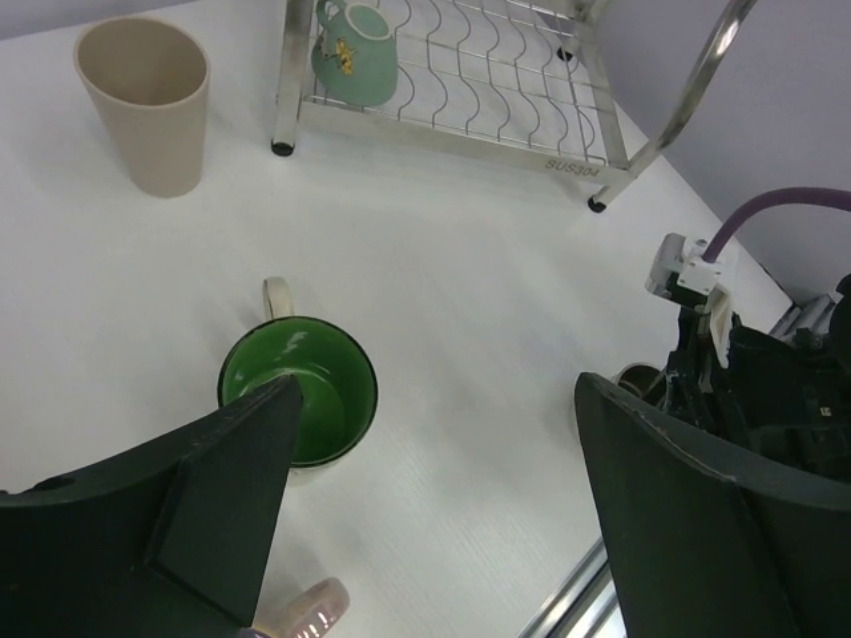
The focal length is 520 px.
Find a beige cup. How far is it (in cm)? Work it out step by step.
Position in the image: (142, 69)
Endpoints: (105, 126), (207, 75)
Span in the image = √((207 − 105)² + (126 − 75)²) = 114 px
Physical span ≈ 8.4 cm
Distance = focal length × physical span / span in the image = 520 × 8.4 / 114 = 38.3 cm
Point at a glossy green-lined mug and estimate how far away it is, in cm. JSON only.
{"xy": [309, 348], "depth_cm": 39.7}
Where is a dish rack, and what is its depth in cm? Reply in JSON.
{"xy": [503, 83], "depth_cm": 67.8}
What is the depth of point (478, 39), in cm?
69.8
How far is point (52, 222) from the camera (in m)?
0.429
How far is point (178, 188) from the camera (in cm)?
46.2
